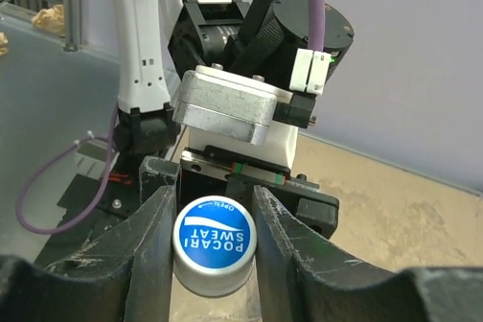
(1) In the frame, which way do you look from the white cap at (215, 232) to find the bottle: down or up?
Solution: down
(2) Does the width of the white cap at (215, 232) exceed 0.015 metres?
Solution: Yep.
